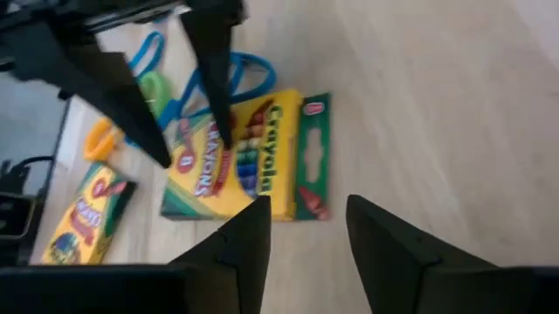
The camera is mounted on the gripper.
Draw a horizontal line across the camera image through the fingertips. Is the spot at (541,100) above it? yes
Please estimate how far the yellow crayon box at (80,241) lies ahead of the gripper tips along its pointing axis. about 9 centimetres
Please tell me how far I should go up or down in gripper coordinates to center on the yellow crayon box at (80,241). 9 centimetres down
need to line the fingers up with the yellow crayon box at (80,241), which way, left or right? left
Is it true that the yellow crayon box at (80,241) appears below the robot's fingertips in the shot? yes
